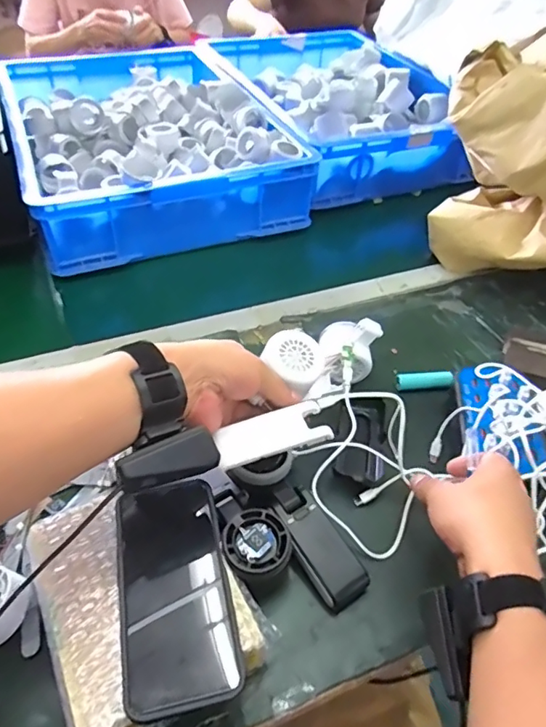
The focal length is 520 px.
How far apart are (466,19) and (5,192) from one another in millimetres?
998

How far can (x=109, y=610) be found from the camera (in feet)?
1.245

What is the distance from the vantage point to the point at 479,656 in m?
0.310

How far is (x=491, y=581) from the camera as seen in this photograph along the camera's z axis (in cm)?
32.8

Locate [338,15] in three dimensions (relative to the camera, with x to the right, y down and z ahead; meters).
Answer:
(0.216, -1.146, 1.700)

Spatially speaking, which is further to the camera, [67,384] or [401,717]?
[401,717]

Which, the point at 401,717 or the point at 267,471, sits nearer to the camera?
the point at 267,471

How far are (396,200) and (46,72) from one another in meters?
0.745

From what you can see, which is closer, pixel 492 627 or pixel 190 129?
pixel 492 627

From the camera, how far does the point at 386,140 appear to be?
84.6cm

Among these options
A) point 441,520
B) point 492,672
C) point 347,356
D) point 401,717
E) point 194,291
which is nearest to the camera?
point 492,672

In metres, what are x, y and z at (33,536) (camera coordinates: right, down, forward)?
(-0.196, 0.142, 0.422)

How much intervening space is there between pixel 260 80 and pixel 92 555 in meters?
1.141

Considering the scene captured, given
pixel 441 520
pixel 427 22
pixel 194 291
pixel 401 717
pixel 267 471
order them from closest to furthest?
1. pixel 441 520
2. pixel 267 471
3. pixel 401 717
4. pixel 194 291
5. pixel 427 22

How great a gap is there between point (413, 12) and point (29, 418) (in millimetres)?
1218

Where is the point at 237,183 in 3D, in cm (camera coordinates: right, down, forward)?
(-5.1, -25.7, 73.6)

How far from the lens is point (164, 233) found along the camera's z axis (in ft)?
2.490

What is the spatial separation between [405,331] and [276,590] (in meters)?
0.382

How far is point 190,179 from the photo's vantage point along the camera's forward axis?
70.9cm

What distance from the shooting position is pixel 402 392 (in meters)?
0.613

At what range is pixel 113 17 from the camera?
1.279 metres

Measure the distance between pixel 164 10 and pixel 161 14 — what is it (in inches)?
0.51

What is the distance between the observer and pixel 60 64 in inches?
41.10
